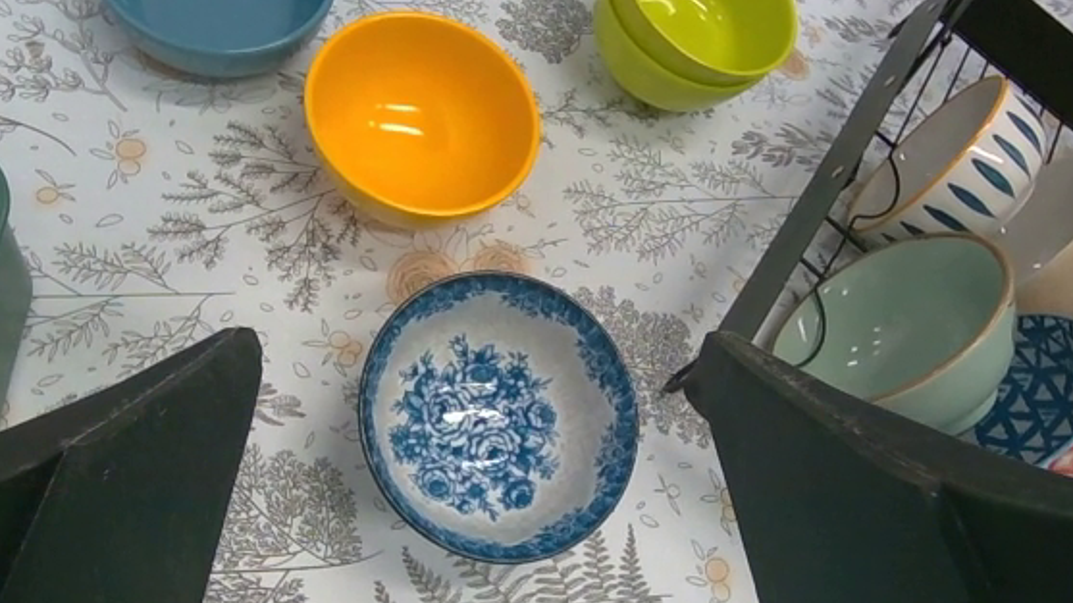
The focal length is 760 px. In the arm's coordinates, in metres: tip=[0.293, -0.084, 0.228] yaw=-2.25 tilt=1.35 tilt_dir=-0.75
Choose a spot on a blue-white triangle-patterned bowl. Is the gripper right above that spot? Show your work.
Blue-white triangle-patterned bowl: at (1050, 419)
Where the gripper would land: (331, 502)
Offset right in the image ~ 0.317 m
Offset up in the image ~ 0.040 m
Image right, in the arm's axes = (cos(yaw), sin(yaw)) = (cos(-2.25), sin(-2.25)) = (-0.628, -0.778)
Image up, in the arm's axes = (-sin(yaw), cos(yaw)) = (0.778, -0.628)
Move = offset right * image right + offset up * image up = 0.317 * (-0.628, -0.778) + 0.040 * (0.778, -0.628) = (-0.168, -0.272) m
Target = tip + move = (0.293, -0.084) + (-0.168, -0.272) = (0.125, -0.356) m
Distance to move = sqrt((-0.168)**2 + (-0.272)**2) = 0.320 m
Lined up (within 0.02 m)? 0.320 >= 0.02, so no
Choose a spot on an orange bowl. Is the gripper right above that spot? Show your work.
Orange bowl: at (420, 114)
Where the gripper would land: (331, 502)
Offset right in the image ~ 0.023 m
Offset up in the image ~ 0.188 m
Image right, in the arm's axes = (cos(yaw), sin(yaw)) = (cos(-2.25), sin(-2.25)) = (-0.628, -0.778)
Image up, in the arm's axes = (-sin(yaw), cos(yaw)) = (0.778, -0.628)
Move = offset right * image right + offset up * image up = 0.023 * (-0.628, -0.778) + 0.188 * (0.778, -0.628) = (0.132, -0.136) m
Target = tip + move = (0.293, -0.084) + (0.132, -0.136) = (0.425, -0.220) m
Distance to move = sqrt(0.132**2 + (-0.136)**2) = 0.190 m
Lined up (within 0.02 m)? 0.190 >= 0.02, so no
